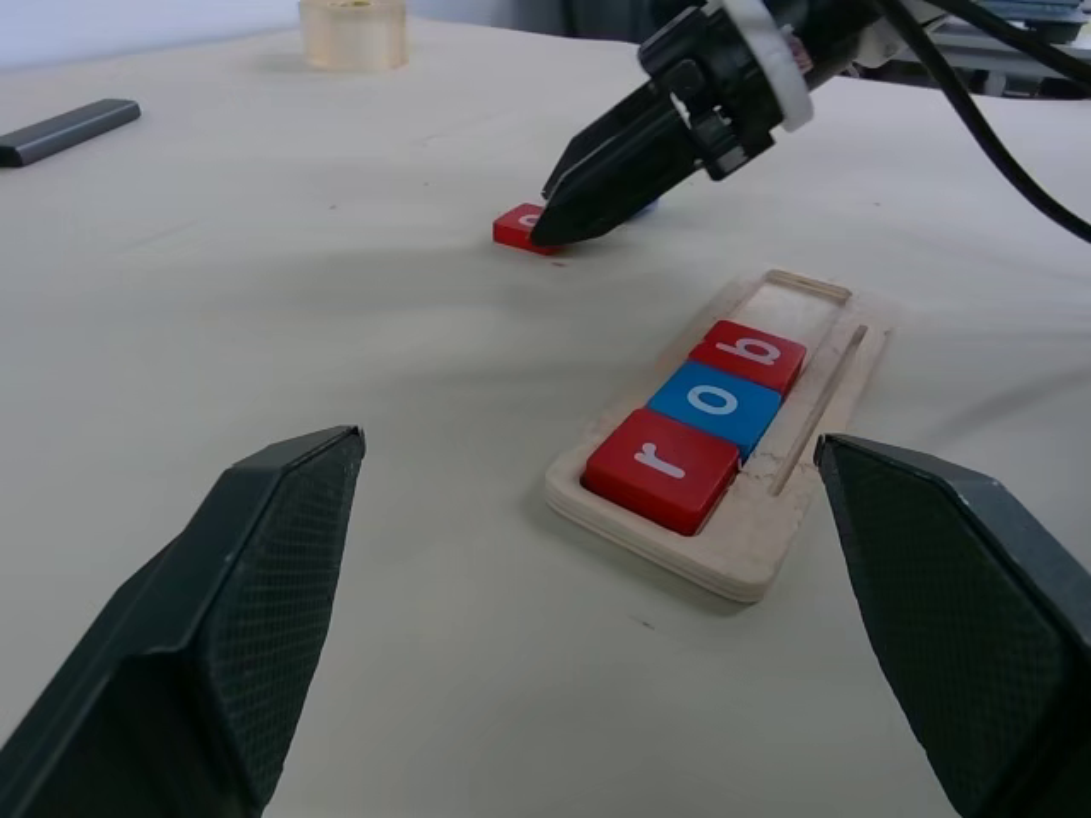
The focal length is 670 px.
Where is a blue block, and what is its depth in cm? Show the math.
Pixel: (728, 408)
Edge pixels: (671, 378), (766, 428)
Size in the image = sqrt((766 - 671)**2 + (428 - 378)**2) = 107 px
True size ~ 3.3 cm
Distance from the camera = focal length * true size / size in the image = 670 * 3.3 / 107 = 20.7 cm
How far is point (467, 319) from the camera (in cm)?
25.4
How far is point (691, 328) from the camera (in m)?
0.247
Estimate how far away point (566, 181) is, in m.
0.272
